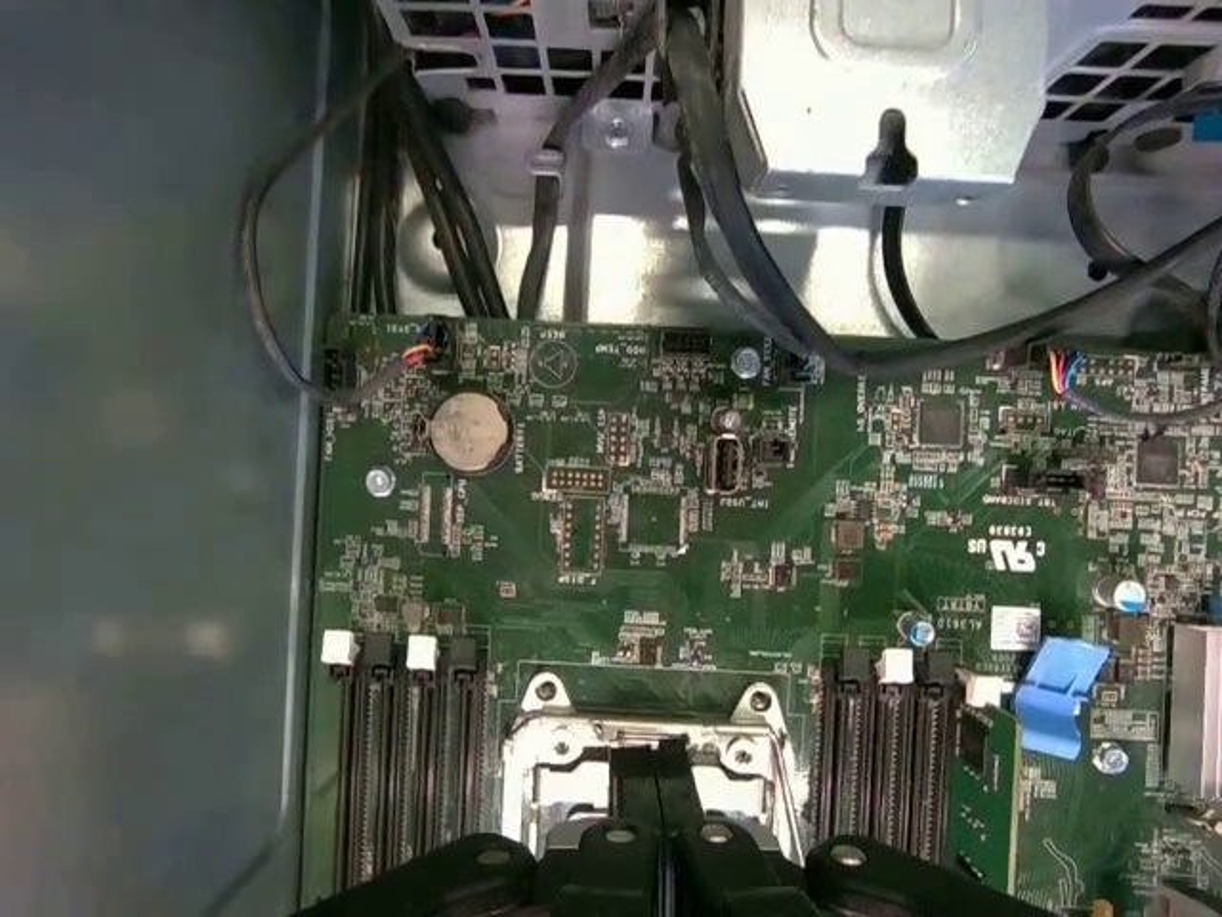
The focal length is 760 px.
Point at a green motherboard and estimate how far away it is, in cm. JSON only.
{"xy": [673, 520], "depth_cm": 19.8}
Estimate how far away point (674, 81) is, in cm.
13.2
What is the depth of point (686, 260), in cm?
21.3
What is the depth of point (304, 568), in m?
0.195
